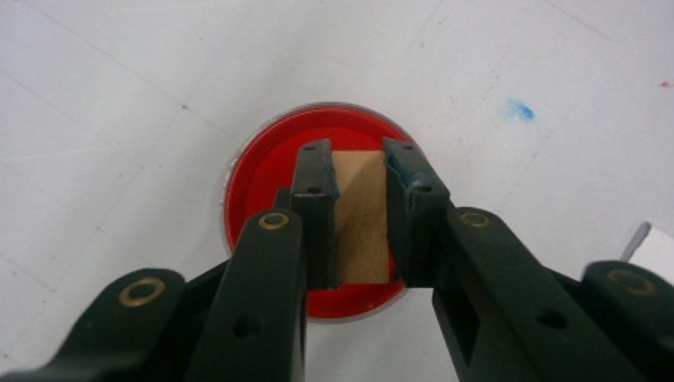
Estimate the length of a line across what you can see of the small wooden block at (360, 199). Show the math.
Real size ≈ 3.7 cm
Endpoints: (358, 152), (364, 284)
Apparent size = √((364 − 358)² + (284 − 152)²) = 132 px
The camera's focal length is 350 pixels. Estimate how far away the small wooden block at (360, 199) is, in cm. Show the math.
Distance = focal length × real size ÷ apparent size = 350 × 3.7 ÷ 132 = 9.8 cm
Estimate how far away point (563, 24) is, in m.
0.143
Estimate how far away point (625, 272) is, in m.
0.062
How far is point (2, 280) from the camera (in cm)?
13.7
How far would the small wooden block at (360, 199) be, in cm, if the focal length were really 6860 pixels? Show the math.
Distance = focal length × real size ÷ apparent size = 6860 × 3.7 ÷ 132 = 192.3 cm
